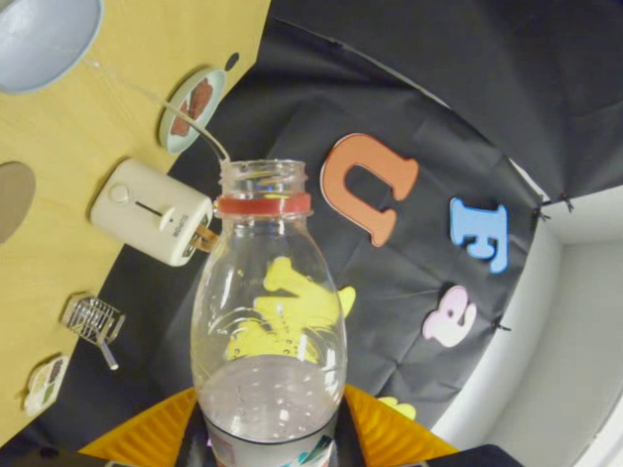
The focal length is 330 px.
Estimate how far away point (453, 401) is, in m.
1.190
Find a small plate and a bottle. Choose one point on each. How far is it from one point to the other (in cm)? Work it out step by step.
Small plate: pixel (177, 143), depth ≈ 57.8 cm
Bottle: pixel (270, 341), depth ≈ 9.9 cm
Offset in the image plane ≈ 34.6 cm
Depth offset = 57.8 - 9.9 = 47.9 cm
Straight-line distance = √(offset in the image plane² + depth offset²) = √(34.6² + 47.9²) = 59.1 cm
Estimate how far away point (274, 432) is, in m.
0.099
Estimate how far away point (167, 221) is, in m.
0.437
